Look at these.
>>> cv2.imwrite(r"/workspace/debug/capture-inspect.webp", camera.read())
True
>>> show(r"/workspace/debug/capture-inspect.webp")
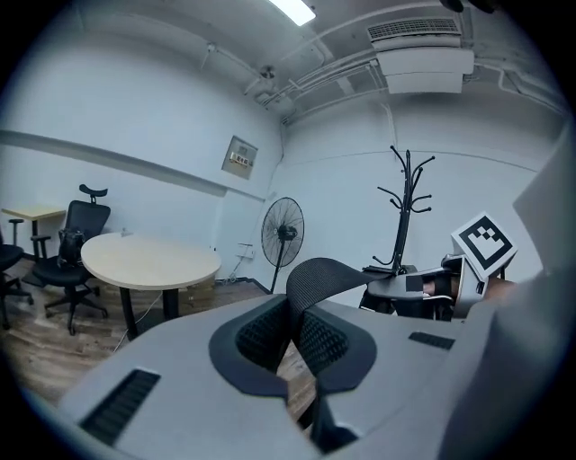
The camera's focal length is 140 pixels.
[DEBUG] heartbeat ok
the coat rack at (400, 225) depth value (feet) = 2.2
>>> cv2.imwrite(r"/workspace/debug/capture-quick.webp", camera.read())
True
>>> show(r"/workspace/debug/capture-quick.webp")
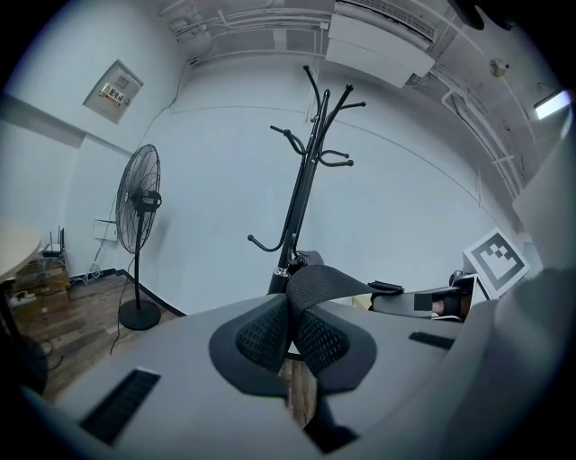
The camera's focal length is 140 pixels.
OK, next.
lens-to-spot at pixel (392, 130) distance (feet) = 3.3
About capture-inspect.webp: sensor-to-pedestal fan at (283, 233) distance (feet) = 5.4
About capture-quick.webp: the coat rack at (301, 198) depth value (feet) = 1.4
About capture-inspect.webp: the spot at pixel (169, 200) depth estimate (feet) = 4.8
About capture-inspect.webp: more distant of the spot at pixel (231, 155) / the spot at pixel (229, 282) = spot at pixel (229, 282)
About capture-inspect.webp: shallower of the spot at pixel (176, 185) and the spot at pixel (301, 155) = spot at pixel (176, 185)
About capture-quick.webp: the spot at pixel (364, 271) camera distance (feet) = 3.3
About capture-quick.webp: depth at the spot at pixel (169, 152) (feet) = 3.6
